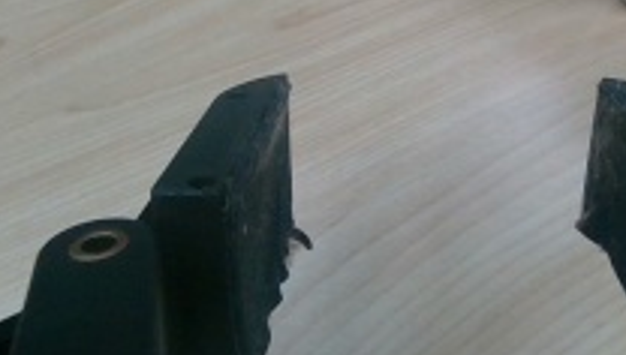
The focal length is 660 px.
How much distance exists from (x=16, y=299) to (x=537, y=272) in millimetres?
177

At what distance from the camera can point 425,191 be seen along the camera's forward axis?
0.236 m

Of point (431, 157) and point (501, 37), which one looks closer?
point (431, 157)

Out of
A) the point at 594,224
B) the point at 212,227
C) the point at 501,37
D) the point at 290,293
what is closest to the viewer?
the point at 212,227

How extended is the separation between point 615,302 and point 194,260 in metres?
0.176

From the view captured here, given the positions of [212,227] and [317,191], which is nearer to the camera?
[212,227]

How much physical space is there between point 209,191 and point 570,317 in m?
0.170

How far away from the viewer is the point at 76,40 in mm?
288

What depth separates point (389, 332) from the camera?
21.6cm

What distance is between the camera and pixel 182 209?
0.252 feet

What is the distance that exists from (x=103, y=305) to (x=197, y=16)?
0.237 m

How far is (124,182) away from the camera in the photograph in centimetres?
25.4

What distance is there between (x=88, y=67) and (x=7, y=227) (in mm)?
72

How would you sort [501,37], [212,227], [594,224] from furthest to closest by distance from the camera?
[501,37]
[594,224]
[212,227]

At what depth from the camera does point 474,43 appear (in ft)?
0.862

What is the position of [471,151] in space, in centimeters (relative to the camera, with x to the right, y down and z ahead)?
(5.9, -1.0, 24.1)

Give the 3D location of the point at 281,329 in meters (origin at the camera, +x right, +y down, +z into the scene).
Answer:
(-0.010, 0.049, 0.221)

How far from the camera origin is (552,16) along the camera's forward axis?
264 mm

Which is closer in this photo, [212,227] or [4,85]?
[212,227]

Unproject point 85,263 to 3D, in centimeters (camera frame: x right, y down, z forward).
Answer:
(-2.3, 0.9, 7.2)

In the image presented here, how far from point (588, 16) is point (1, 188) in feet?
0.798

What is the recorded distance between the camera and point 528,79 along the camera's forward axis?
252 millimetres

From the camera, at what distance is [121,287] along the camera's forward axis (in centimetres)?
6.8
